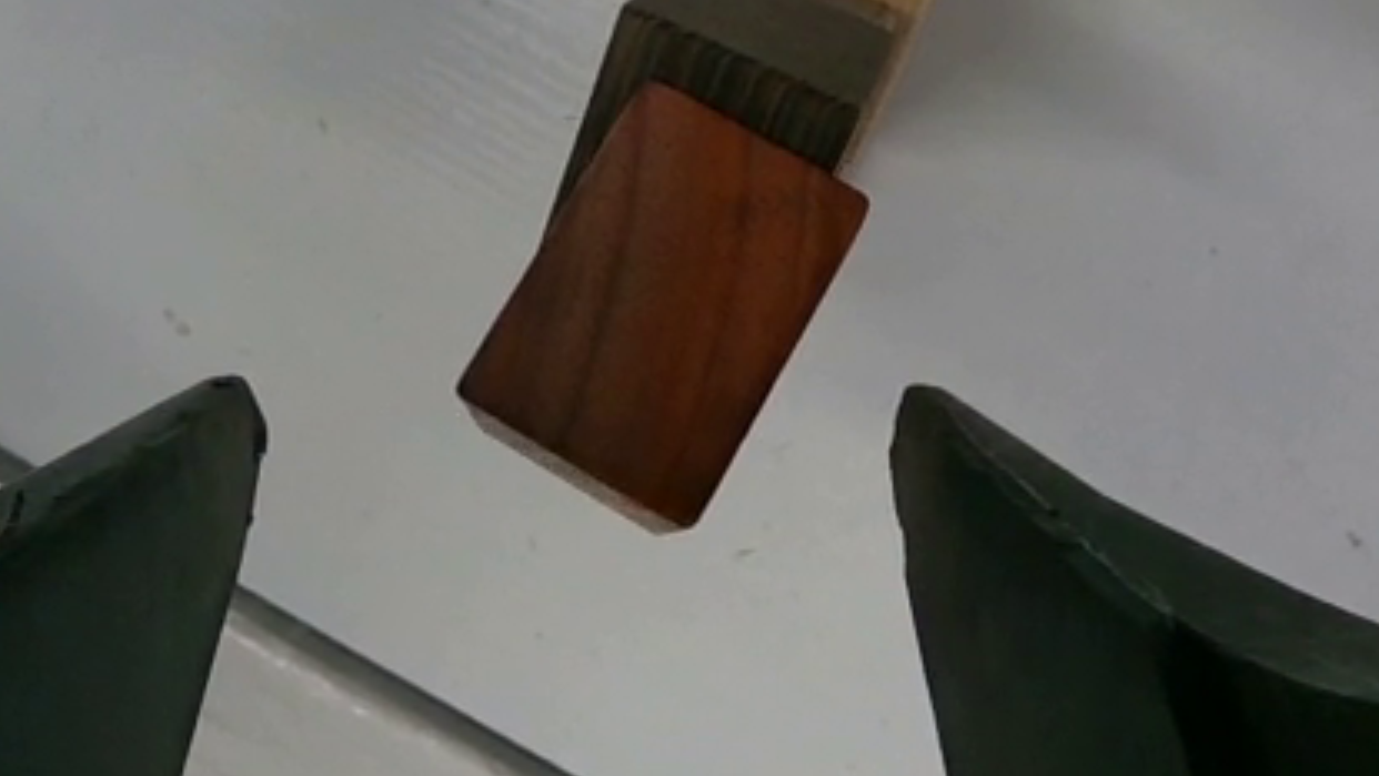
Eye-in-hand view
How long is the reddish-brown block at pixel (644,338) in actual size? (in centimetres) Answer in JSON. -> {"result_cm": 4.3}
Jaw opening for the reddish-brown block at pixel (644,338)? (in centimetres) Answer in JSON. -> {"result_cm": 2.9}
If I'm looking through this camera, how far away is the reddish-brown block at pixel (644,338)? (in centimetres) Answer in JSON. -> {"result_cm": 14.3}
